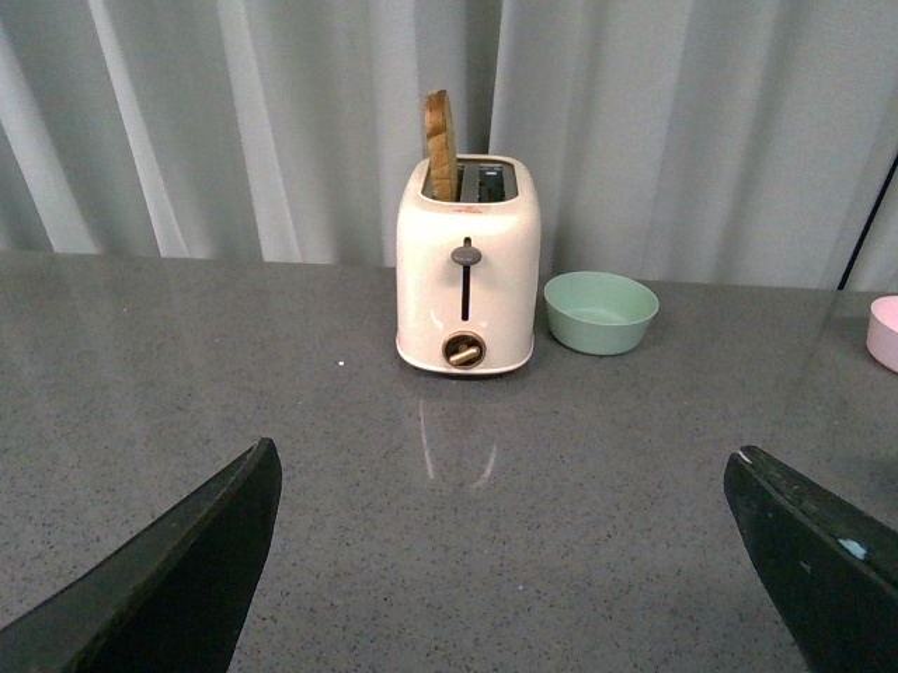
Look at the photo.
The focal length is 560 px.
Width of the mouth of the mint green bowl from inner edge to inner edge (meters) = 0.121
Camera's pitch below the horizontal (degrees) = 30
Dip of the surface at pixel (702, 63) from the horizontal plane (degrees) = 85
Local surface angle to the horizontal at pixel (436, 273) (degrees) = 89
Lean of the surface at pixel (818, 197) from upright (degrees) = 2
